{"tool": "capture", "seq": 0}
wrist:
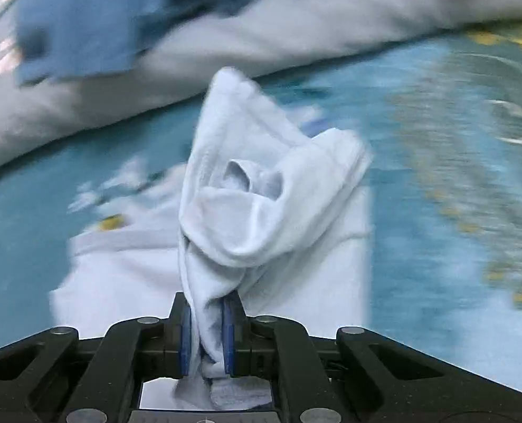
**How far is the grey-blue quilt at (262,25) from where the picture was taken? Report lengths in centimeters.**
30.9 cm

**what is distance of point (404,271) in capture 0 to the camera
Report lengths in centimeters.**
24.9 cm

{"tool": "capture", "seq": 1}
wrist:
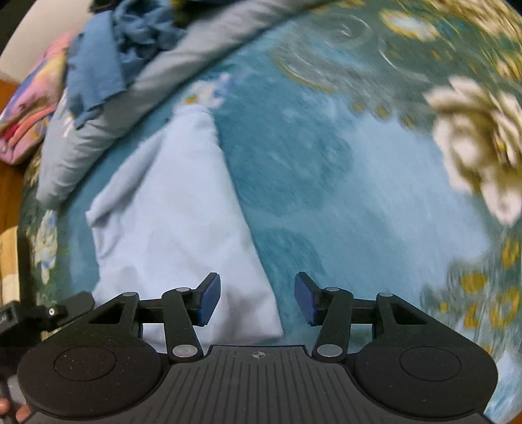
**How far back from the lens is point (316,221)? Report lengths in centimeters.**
20.7 cm

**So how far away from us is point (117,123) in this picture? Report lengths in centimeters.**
33.5 cm

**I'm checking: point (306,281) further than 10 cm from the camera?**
Yes

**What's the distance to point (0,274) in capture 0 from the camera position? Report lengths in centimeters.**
34.4 cm

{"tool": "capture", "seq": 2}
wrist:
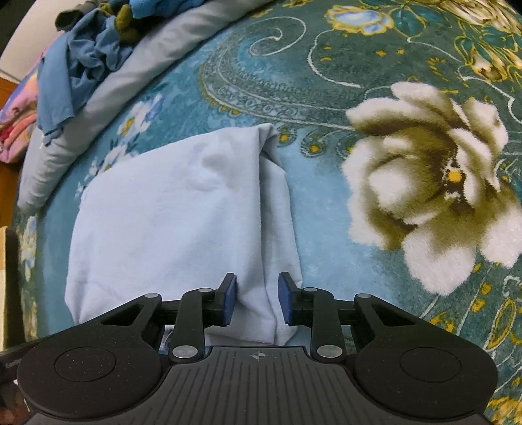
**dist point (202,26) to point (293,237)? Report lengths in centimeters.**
31.3 cm

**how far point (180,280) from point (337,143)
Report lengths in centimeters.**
14.6 cm

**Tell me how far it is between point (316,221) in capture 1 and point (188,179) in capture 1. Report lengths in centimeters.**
12.7 cm

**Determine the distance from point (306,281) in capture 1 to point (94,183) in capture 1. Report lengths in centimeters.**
43.9 cm

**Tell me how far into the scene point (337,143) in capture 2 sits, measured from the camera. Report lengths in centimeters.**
16.7 cm

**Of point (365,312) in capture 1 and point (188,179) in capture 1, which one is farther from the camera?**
Point (188,179) in capture 1

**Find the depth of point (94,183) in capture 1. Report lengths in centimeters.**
38.3 cm

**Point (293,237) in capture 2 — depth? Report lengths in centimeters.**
15.5 cm

